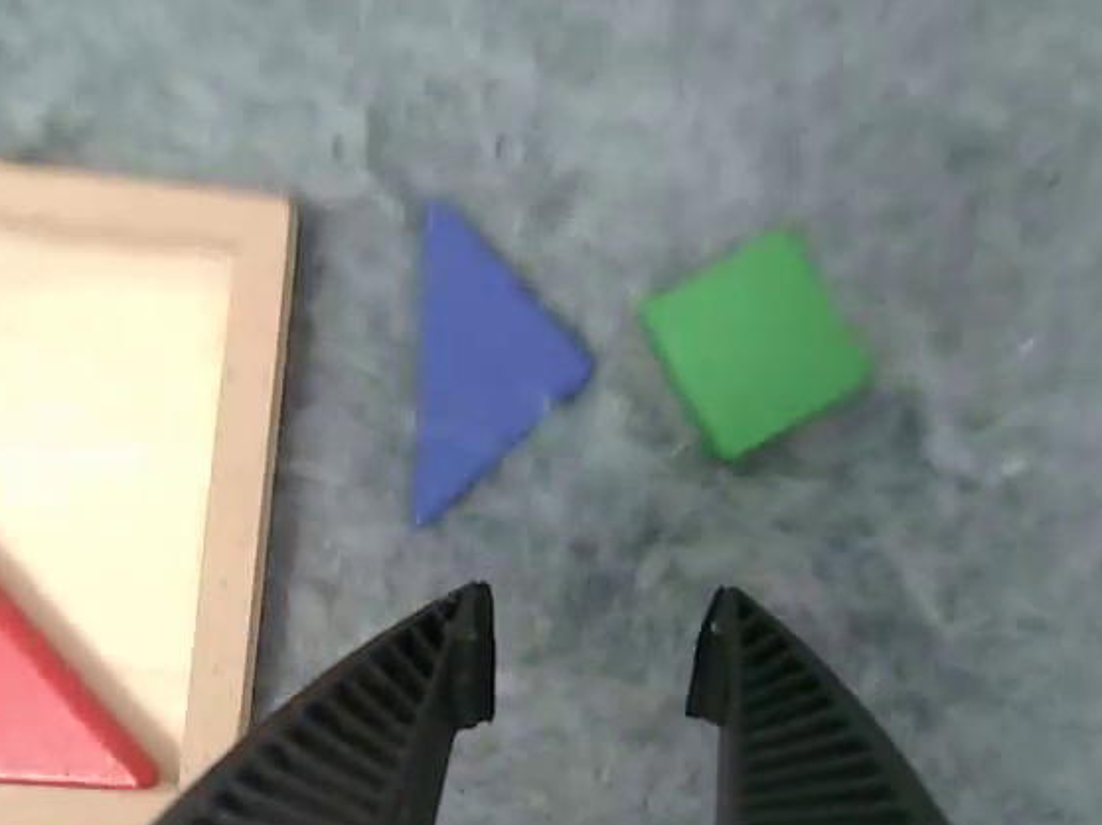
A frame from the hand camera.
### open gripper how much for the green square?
about 0.036 meters

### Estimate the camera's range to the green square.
about 0.181 meters

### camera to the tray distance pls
about 0.170 meters

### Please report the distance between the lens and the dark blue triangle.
about 0.177 meters

